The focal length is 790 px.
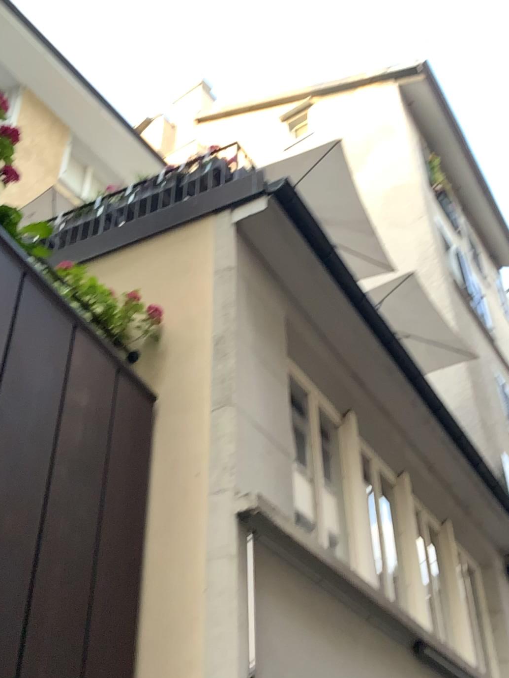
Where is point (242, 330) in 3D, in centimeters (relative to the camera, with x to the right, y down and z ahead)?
(-7, -5, 487)

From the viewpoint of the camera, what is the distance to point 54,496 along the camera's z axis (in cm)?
353

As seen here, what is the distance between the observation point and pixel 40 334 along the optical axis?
12.3ft

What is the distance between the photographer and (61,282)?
4.64m

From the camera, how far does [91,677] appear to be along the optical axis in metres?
3.47

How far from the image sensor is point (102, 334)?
4.70 metres

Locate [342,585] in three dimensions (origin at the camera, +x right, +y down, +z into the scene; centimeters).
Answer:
(54, 152, 486)

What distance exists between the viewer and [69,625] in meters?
3.41

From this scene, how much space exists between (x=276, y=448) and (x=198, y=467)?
0.71 metres

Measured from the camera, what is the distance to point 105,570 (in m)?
3.78

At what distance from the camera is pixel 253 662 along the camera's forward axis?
12.4ft

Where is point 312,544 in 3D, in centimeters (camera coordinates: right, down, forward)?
(34, 120, 461)

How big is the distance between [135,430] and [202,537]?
771 mm

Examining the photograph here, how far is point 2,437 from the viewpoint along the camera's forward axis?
3292 mm
